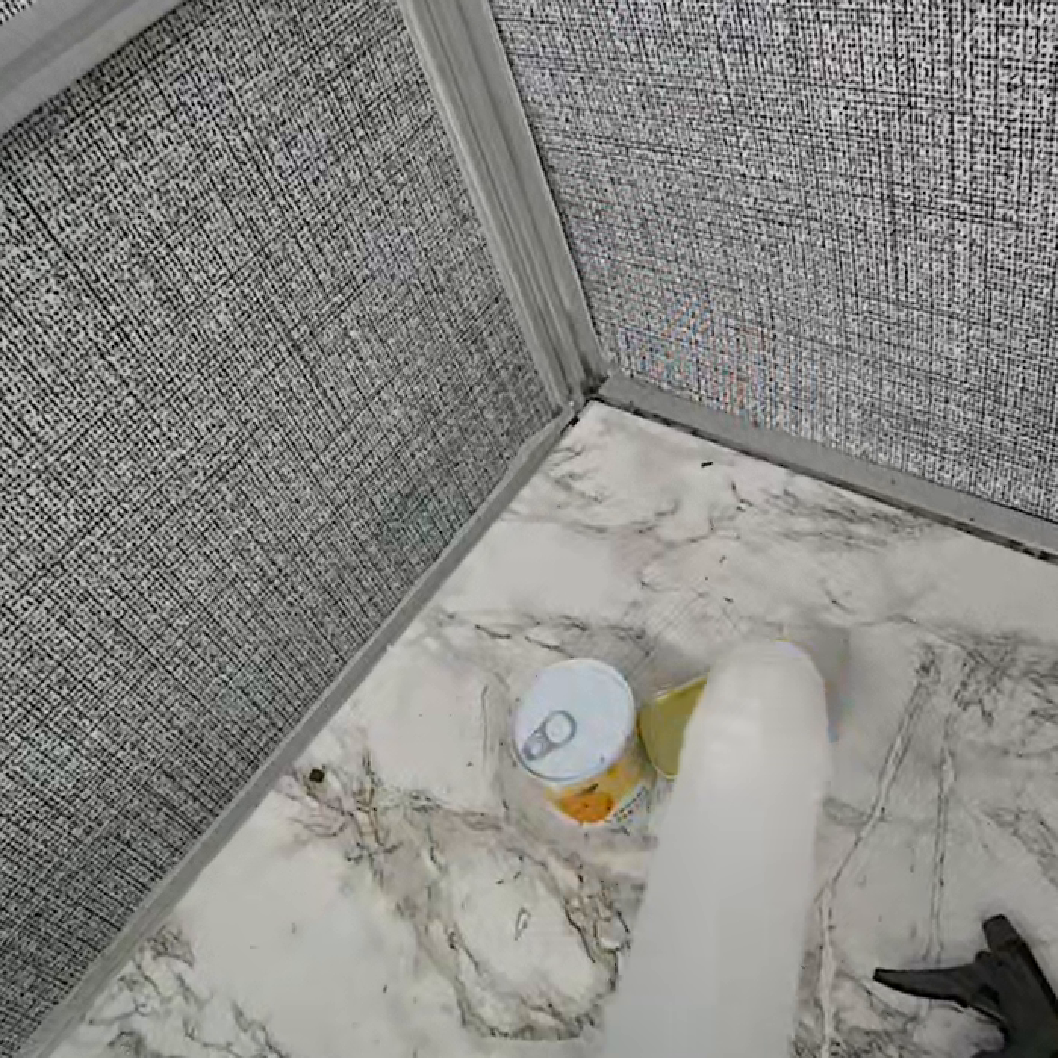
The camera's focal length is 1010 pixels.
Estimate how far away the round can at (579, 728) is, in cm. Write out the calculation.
Actual size ≈ 8.7 cm
Opposite edges: (537, 676), (634, 796)
Size in the image = sqrt((634 - 537)^2 + (796 - 676)^2) = 154 px
Distance from the camera = focal length * actual size / size in the image = 1010 * 8.7 / 154 = 57.1 cm
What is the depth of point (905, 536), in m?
0.677
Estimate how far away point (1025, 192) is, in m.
0.513
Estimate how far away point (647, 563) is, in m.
0.717
